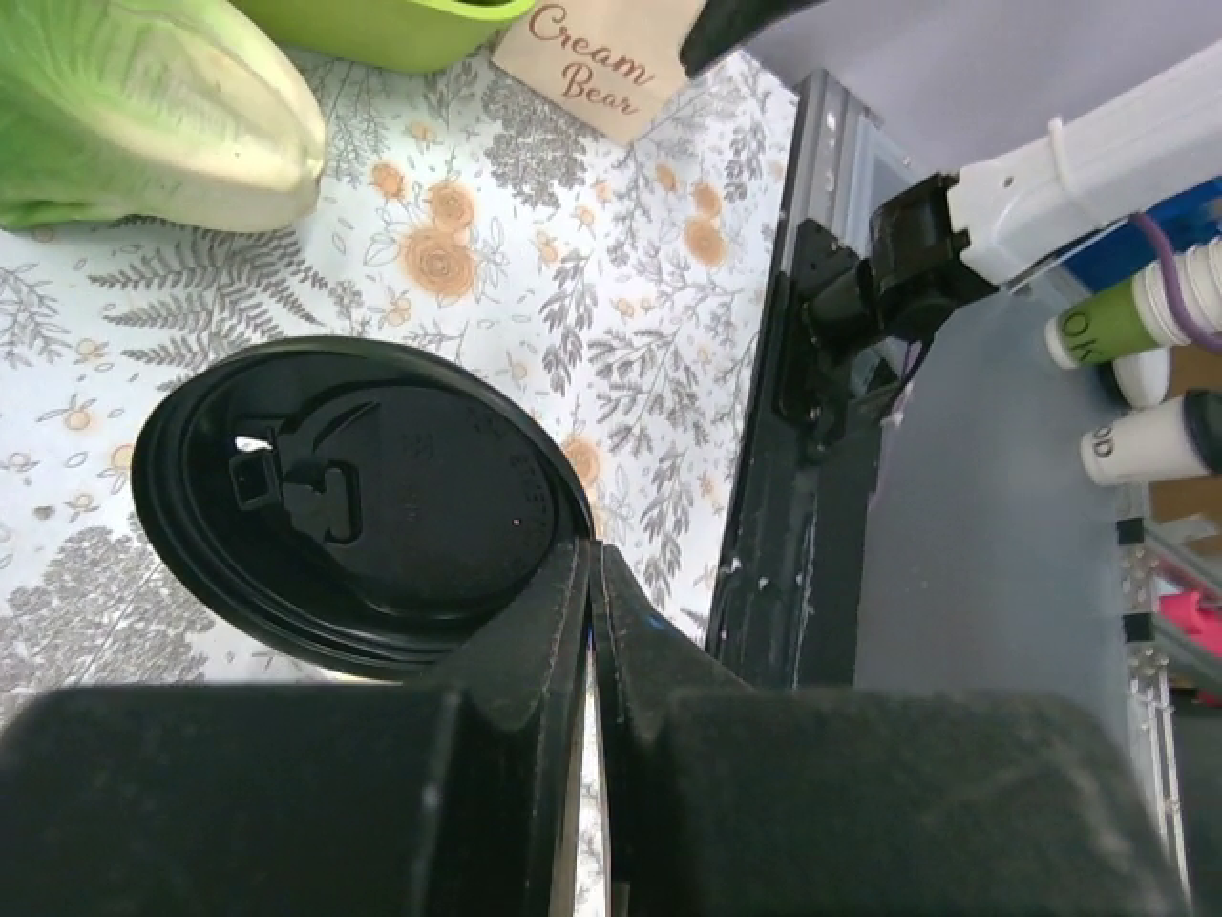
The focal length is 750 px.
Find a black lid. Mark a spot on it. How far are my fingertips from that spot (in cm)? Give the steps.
Where the fingertips would meet: at (589, 556), depth: about 14.9 cm
Black lid: at (1203, 405), depth: about 71.6 cm
Ahead = object depth - fingertip depth = 71.6 - 14.9 = 56.7 cm
Right of the fingertips: about 59.0 cm
Down from the fingertips: about -7.5 cm
Total distance = sqrt(ahead^2 + right^2 + down^2) = sqrt(56.7^2 + 59.0^2 + (-7.5)^2) = 82.2 cm
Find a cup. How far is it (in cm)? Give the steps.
Location: (1169, 440)
Opposite edges: (1148, 409), (1158, 479)
Span in pixels = sqrt((1158 - 1148)^2 + (479 - 409)^2) = 71 px
Real span: about 7.2 cm
Depth = focal length * real span / span in pixels = 750 * 7.2 / 71 = 76.1 cm
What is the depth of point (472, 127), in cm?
47.6
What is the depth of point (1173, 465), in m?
0.735
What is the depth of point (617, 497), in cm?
45.6
